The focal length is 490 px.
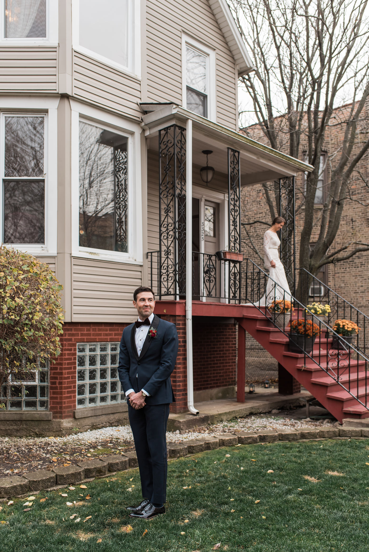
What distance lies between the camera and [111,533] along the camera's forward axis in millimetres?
3658

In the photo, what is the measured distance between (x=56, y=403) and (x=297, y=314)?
4.79 meters

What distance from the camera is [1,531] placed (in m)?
3.68

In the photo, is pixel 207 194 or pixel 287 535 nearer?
pixel 287 535

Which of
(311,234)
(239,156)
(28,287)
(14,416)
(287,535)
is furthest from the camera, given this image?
(311,234)

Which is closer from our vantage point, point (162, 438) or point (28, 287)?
point (162, 438)

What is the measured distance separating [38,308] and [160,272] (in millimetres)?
2889

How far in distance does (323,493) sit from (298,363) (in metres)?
3.80

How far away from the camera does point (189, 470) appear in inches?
207

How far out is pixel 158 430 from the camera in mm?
4008

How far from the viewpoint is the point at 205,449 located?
20.0ft

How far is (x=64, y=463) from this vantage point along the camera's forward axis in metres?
5.43

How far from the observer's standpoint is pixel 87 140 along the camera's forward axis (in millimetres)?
7719

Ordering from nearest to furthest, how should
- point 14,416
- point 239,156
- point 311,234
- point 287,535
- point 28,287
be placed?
point 287,535
point 28,287
point 14,416
point 239,156
point 311,234

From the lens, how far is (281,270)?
964cm

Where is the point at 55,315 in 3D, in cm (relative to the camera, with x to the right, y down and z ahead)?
(-158, 48, 597)

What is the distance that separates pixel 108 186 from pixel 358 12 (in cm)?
775

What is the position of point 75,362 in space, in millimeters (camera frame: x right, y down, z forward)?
(-1605, 1269, 7156)

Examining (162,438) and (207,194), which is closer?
(162,438)

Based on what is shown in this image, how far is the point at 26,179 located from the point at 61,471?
440 centimetres

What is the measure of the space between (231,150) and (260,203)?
9663 millimetres

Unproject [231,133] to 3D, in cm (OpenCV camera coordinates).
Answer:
(85, -257, 874)

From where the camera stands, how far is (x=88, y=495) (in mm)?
4441
